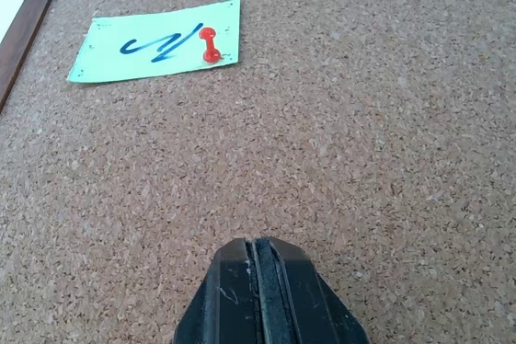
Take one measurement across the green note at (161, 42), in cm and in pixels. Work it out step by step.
Actual size ~ 7.9 cm
Endpoints: (79, 53), (238, 32)
Apparent size = sqrt((238 - 79)**2 + (53 - 32)**2) = 160 px
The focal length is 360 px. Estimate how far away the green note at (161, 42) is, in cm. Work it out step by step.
Depth = focal length * actual size / apparent size = 360 * 7.9 / 160 = 17.8 cm
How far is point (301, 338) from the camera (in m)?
0.061
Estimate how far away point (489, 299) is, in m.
0.091
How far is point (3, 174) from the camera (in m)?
0.143
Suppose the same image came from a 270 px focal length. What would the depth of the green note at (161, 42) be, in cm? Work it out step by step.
Depth = focal length * actual size / apparent size = 270 * 7.9 / 160 = 13.3 cm
